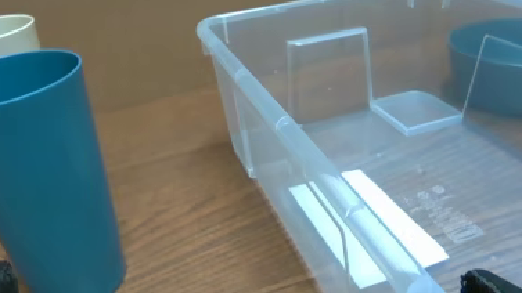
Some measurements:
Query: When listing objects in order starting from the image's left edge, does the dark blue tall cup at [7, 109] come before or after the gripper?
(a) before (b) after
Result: a
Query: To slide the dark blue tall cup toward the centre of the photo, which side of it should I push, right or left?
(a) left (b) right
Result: a
